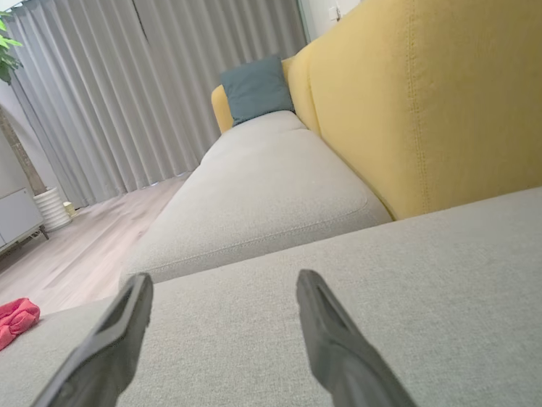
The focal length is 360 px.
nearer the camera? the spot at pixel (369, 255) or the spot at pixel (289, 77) the spot at pixel (369, 255)
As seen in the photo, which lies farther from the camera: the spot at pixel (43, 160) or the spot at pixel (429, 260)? the spot at pixel (43, 160)
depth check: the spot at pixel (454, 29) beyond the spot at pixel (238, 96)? no
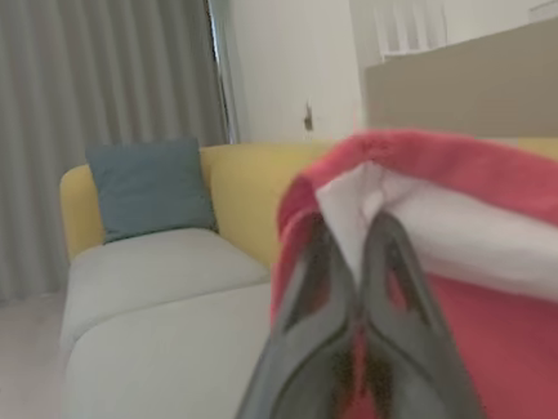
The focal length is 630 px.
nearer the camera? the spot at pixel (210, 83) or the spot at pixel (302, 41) the spot at pixel (302, 41)
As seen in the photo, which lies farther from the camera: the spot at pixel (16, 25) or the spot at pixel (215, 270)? the spot at pixel (16, 25)
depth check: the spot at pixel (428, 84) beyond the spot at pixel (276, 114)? no
